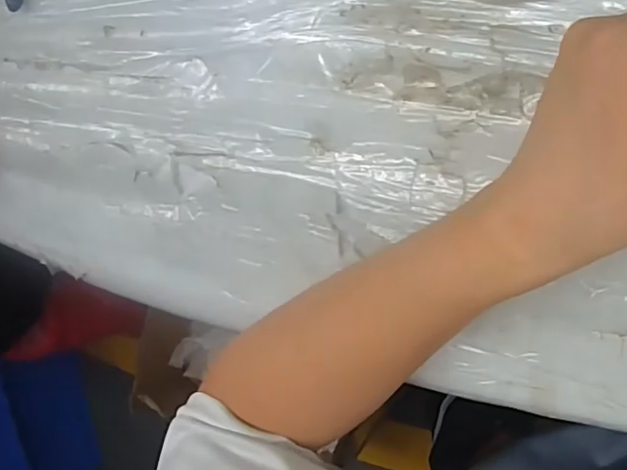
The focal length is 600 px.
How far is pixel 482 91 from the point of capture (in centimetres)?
25.8

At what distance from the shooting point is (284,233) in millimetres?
328

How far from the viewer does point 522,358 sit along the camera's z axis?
28.3cm

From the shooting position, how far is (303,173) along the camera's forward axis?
0.312 metres

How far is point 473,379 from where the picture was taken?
0.978 ft

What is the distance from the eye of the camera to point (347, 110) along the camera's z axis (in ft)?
0.956

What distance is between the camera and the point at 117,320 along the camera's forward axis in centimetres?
87.2

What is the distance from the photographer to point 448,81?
267 mm

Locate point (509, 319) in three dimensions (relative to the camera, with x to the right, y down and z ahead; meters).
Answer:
(0.095, 0.042, 0.282)

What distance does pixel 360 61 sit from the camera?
10.97 inches
